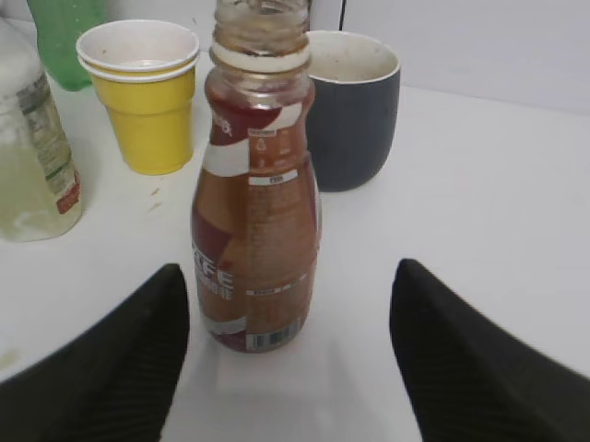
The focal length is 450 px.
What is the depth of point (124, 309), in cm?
9.3
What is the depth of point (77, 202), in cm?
26.6
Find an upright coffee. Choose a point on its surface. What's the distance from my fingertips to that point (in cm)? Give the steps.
Where the fingertips would meet: at (292, 299), depth ≈ 12.1 cm
Upright coffee: at (256, 193), depth ≈ 15.7 cm
Forward = object depth - fingertip depth = 15.7 - 12.1 = 3.6 cm
Right of the fingertips ≈ -1.3 cm
Down from the fingertips ≈ -2.9 cm
Straight-line distance = √(forward² + right² + down²) = √(3.6² + (-1.3)² + (-2.9)²) = 4.8 cm
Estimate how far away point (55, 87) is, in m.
0.40
